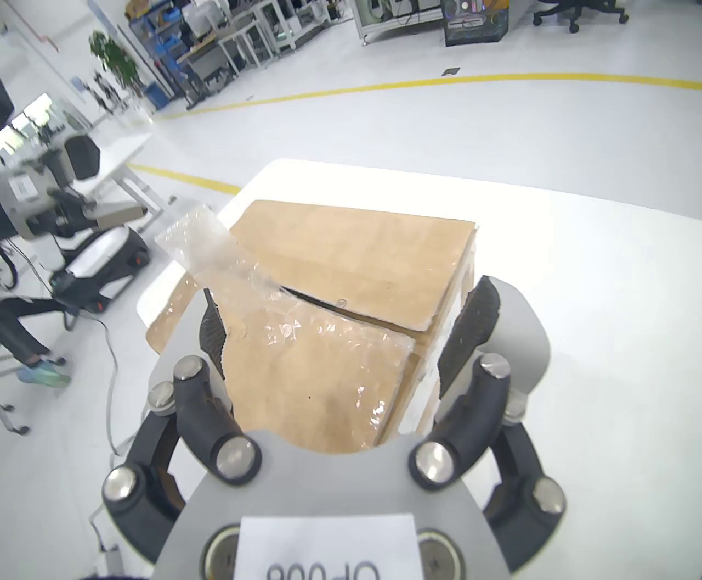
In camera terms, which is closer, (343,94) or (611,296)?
(611,296)

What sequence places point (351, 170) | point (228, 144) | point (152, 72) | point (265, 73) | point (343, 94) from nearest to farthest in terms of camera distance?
point (351, 170) < point (343, 94) < point (228, 144) < point (265, 73) < point (152, 72)

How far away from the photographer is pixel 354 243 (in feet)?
0.874

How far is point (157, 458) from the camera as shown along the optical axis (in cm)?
7.1

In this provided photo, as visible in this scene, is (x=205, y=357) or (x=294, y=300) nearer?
(x=205, y=357)

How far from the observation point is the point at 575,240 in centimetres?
34.0

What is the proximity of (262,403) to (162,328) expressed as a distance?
0.184 m

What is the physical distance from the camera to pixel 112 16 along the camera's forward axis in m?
4.015

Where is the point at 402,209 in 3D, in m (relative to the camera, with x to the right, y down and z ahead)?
(0.119, -0.135, 0.494)

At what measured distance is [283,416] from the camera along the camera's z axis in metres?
0.199

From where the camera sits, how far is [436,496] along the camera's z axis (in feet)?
0.173

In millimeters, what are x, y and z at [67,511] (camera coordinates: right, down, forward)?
(-1301, 1107, 1103)

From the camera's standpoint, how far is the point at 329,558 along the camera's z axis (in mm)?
45

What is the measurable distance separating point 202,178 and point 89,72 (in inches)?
186.09

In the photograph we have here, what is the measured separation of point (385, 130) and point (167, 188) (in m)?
2.398

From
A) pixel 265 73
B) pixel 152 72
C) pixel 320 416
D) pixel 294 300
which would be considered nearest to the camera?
pixel 320 416

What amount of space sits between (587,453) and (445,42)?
9.971 ft

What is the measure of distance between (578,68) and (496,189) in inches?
76.16

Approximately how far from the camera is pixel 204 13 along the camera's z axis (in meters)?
3.916

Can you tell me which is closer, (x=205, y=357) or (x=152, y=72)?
(x=205, y=357)

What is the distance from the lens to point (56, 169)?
0.273 m

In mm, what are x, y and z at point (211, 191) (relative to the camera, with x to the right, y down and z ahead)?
(-1127, -794, 2317)

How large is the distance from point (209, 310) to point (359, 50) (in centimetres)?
394.8
